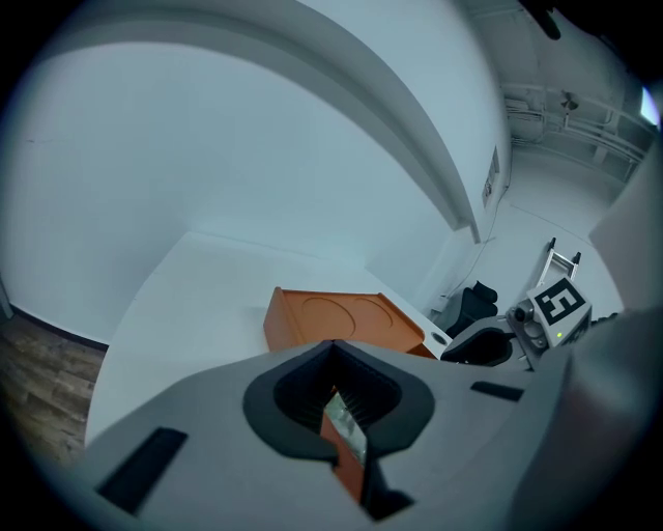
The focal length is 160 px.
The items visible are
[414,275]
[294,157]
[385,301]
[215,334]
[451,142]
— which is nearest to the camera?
[215,334]

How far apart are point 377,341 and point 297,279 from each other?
0.936ft

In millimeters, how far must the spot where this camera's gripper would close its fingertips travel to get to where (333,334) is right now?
86

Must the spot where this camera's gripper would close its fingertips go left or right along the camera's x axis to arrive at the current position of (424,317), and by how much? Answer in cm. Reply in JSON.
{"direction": "right", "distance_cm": 35.5}

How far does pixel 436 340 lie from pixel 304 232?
600mm

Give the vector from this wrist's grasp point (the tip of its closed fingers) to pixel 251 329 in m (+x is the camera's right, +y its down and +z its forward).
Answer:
(-0.133, 0.046, 0.107)

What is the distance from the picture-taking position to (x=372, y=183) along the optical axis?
0.637 metres

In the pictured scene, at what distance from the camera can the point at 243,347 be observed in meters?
0.183

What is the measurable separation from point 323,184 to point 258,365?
597mm

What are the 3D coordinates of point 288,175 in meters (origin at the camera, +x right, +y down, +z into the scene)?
(-0.146, -0.303, 0.477)

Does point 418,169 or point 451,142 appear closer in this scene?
point 451,142

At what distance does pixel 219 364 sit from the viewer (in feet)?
0.474

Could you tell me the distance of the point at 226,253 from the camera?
38.3cm

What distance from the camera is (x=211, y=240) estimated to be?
41.4cm

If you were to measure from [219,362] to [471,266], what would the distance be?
247.9 centimetres

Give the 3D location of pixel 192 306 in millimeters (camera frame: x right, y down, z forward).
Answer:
(-218, 65, 193)

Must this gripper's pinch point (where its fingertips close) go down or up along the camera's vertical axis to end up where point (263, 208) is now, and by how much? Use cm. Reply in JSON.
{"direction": "up", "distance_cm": 24.5}

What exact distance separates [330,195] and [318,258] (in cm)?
27.1

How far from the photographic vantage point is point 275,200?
0.497 m

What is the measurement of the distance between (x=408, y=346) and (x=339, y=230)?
54.5cm

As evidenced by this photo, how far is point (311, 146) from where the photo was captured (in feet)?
1.510

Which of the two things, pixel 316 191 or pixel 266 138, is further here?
pixel 316 191

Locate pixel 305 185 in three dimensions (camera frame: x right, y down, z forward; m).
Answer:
(-0.095, -0.286, 0.518)

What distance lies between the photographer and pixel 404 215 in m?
0.827

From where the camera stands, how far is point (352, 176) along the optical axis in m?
0.583

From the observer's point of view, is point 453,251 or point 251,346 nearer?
point 251,346

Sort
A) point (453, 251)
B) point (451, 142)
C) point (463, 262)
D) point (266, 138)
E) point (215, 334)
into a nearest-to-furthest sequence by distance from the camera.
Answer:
point (215, 334) < point (266, 138) < point (451, 142) < point (453, 251) < point (463, 262)
